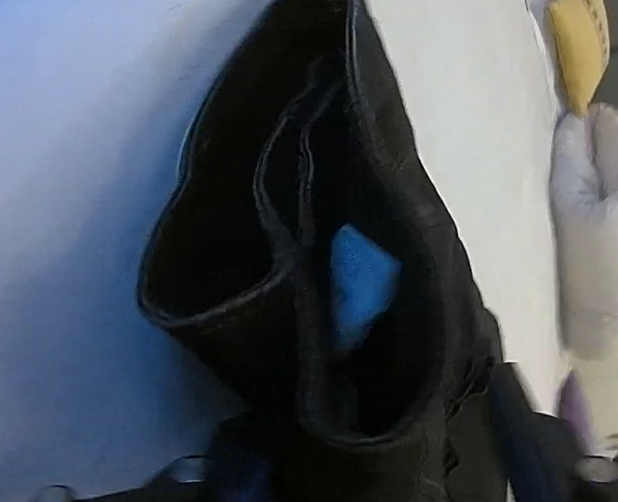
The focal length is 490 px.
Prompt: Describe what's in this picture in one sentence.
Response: An open black fabric bag or pouch with a divided interior and a blue object inside lies on a white surface, with a yellow item and some pale items off to the right and dark gripper parts along the bottom edge.

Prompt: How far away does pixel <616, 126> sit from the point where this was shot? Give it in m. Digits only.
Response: 1.399

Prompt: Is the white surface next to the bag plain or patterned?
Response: Plain, no pattern

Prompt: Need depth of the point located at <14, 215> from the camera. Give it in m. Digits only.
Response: 0.122

